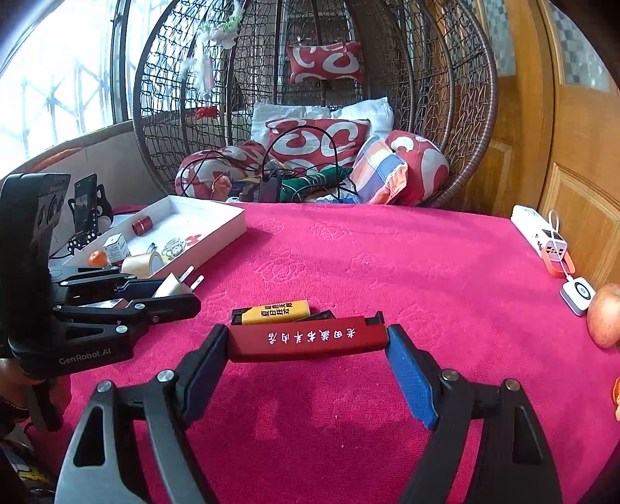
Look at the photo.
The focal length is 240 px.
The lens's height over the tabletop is 18.6 cm.
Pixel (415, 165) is 8.3 cm above the tabletop.
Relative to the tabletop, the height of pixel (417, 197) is 2.5 cm.
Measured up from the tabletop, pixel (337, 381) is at 0.0 cm.
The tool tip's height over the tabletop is 7.9 cm.
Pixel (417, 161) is 9.1 cm above the tabletop.
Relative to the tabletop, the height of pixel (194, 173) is 7.2 cm.
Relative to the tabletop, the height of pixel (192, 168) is 8.3 cm.
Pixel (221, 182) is 3.3 cm above the tabletop.
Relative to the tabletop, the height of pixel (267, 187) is 2.7 cm.
